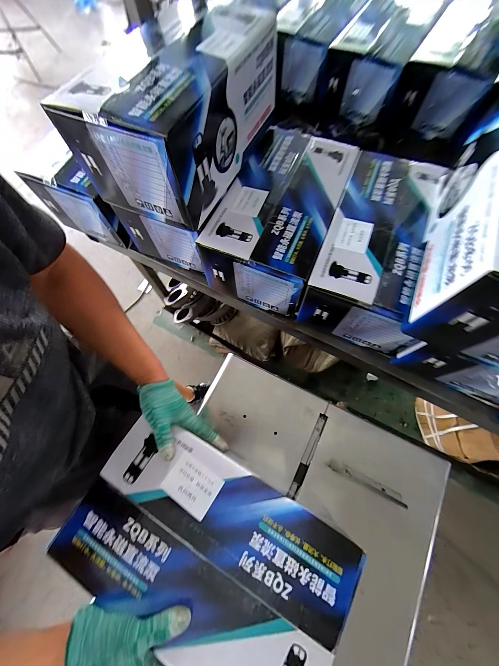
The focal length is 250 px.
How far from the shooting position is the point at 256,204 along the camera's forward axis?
1.719 ft

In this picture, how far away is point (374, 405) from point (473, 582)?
709 mm

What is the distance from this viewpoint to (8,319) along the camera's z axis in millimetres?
217

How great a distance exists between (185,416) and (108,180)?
1.471ft

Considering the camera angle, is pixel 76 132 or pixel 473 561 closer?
pixel 76 132

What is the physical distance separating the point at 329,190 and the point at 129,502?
714mm

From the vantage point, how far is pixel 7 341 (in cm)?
21.6

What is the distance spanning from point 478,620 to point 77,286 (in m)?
1.671

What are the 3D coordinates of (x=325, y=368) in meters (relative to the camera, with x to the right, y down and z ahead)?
(0.386, 0.180, 1.273)

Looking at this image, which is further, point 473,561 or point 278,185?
point 473,561

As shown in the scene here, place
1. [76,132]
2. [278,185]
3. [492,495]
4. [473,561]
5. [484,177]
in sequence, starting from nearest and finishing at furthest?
[484,177]
[76,132]
[278,185]
[473,561]
[492,495]

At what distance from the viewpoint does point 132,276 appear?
152.5 centimetres

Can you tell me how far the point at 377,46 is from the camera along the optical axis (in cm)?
80.4

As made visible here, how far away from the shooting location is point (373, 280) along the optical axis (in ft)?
1.479

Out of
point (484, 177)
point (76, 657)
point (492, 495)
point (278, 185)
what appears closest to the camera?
point (76, 657)

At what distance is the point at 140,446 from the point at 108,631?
0.204 meters

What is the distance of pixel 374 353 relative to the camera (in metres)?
0.583

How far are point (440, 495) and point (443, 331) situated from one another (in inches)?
14.60

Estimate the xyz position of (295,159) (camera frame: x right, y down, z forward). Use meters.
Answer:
(0.105, -0.398, 0.576)

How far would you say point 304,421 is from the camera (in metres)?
0.588

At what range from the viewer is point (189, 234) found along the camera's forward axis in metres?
0.523

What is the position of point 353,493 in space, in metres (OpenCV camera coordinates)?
(0.214, 0.329, 0.515)
